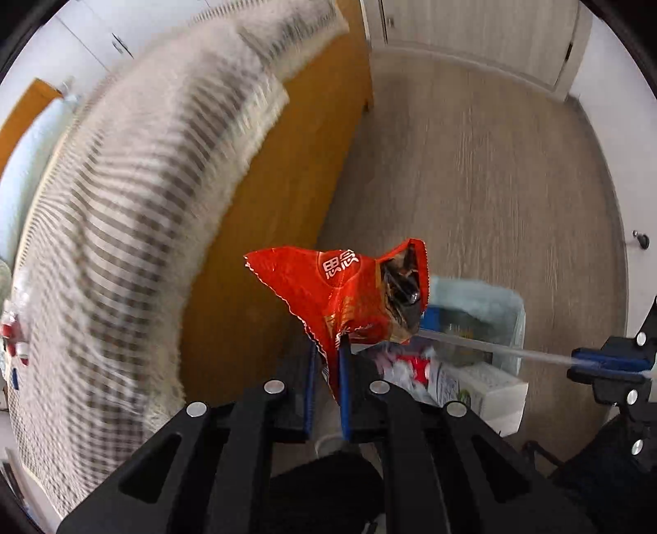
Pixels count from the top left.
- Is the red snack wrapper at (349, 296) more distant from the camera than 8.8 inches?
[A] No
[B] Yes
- [A]
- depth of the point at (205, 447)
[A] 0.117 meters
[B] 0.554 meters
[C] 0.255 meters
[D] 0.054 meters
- [D]
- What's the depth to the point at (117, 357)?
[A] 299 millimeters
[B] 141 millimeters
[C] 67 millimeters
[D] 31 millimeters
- [B]
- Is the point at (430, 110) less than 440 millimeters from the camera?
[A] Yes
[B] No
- [B]
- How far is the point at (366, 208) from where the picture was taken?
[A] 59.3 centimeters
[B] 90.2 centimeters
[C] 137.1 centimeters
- [A]
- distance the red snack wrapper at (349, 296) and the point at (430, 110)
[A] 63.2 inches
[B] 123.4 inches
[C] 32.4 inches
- [C]
